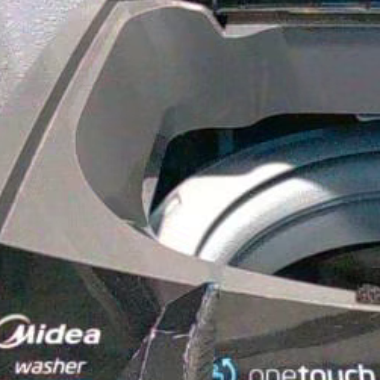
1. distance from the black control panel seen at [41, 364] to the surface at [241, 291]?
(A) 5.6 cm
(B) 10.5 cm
A
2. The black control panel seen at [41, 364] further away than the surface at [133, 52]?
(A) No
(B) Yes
A
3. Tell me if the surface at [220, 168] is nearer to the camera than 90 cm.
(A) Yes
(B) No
A
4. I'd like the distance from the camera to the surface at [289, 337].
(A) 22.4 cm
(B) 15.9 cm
B
